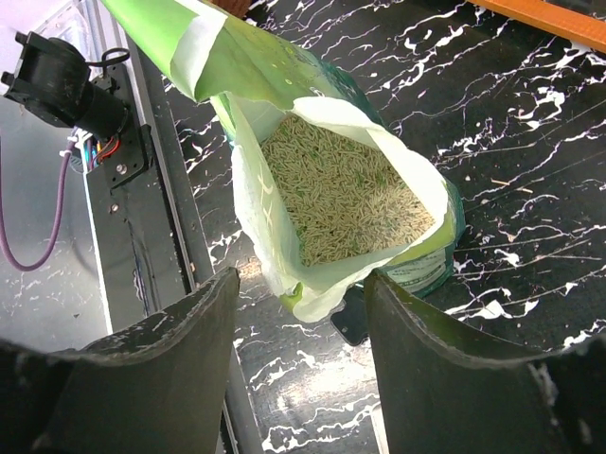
From the jaws, how far left or right is the green litter pouch? Use a full sentence.
The TCP must translate sideways to align with the green litter pouch, by 1.2 in left.
Along the tool's pointing axis, how far past the tip is the green litter pouch? Use a full sentence.
Along the gripper's pointing direction, the green litter pouch lies ahead of the fingertips by 1.1 in.
